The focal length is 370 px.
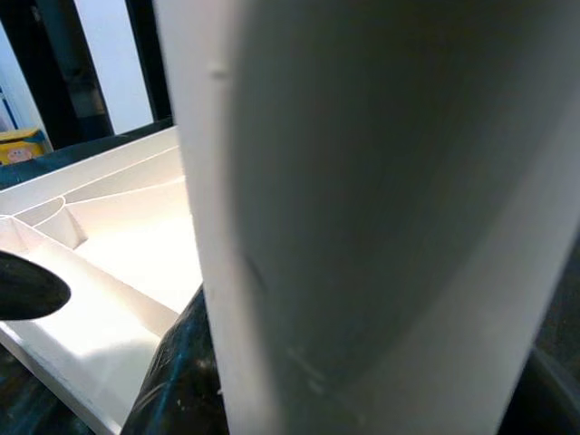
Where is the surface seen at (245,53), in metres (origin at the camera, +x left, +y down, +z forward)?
(0.006, -0.020, 0.045)

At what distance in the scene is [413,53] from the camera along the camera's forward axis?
1.68 inches

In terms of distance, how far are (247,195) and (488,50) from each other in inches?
1.39

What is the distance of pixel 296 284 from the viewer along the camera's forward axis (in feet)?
0.17

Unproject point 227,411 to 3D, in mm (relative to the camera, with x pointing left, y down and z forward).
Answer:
(11, 35, 64)

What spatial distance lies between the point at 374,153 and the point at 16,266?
0.12 meters

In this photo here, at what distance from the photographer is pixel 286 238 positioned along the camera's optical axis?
52 millimetres

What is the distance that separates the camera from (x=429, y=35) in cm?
4.2

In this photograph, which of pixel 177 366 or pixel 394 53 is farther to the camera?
pixel 177 366

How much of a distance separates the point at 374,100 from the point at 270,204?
0.76 inches

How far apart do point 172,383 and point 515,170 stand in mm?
62

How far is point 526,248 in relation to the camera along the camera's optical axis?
0.06m

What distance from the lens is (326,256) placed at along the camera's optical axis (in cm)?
5.1

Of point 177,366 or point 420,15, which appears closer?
point 420,15

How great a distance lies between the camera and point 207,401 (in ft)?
0.20

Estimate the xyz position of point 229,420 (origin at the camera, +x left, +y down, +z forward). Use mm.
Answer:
(11, 36, 64)

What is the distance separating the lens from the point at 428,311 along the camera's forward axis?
0.05 m

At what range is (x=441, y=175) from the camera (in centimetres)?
4.7
